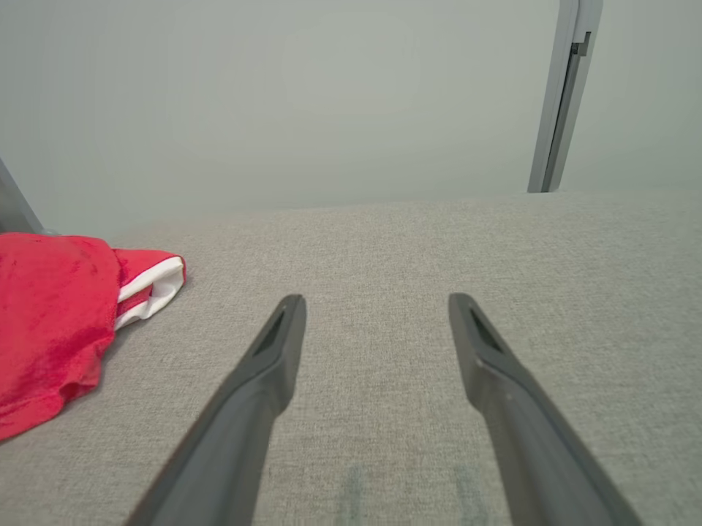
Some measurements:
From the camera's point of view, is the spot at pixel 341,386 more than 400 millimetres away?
No
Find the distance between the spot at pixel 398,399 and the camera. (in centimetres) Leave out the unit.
18.1
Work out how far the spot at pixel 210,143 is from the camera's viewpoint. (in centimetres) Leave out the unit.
66.8
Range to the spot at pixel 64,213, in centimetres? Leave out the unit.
76.1
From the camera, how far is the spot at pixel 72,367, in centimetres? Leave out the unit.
22.0
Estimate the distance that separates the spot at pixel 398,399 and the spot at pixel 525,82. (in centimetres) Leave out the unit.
60.5
